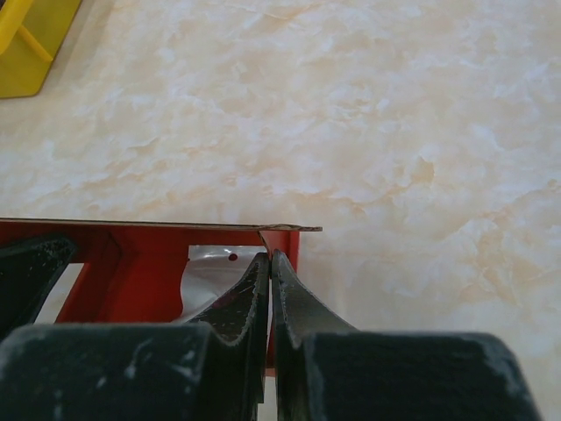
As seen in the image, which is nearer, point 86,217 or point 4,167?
point 86,217

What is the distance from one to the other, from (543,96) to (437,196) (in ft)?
0.38

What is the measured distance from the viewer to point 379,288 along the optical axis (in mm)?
204

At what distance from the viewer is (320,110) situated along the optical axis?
0.27 metres

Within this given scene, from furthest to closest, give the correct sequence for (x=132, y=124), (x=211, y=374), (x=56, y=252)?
(x=132, y=124)
(x=56, y=252)
(x=211, y=374)

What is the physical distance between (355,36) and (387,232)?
0.18 meters

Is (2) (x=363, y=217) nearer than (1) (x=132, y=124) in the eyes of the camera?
Yes

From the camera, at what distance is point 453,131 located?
242mm

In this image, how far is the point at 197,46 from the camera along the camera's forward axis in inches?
12.79

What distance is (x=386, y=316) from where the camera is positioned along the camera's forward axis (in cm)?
19.7

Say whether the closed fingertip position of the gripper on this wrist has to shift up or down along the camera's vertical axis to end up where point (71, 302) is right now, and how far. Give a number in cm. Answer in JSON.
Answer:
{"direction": "down", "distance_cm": 3.3}

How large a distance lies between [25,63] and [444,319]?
0.40 metres

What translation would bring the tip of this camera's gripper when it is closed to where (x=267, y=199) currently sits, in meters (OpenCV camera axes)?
(-0.005, -0.030, 0.093)

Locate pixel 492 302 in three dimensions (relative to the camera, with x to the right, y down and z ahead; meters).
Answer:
(0.119, 0.050, 0.191)

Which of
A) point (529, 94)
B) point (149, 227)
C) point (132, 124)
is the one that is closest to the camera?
point (149, 227)

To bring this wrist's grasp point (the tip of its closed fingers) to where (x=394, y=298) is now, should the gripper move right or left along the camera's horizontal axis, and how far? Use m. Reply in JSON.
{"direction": "right", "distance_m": 0.070}

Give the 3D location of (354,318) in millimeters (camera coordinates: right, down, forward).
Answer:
(43, 61, 199)

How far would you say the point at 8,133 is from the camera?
31.3 cm

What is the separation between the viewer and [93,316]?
213 millimetres

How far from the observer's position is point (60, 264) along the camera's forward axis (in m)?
0.18

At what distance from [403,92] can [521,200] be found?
0.11 m

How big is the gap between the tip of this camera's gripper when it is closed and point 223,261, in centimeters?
7.8

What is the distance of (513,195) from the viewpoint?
0.709ft

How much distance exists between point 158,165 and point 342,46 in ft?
0.61

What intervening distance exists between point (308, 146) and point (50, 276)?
7.10 inches

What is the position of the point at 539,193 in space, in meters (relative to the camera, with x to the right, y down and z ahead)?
(0.163, -0.013, 0.214)

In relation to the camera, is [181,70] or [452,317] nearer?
[452,317]
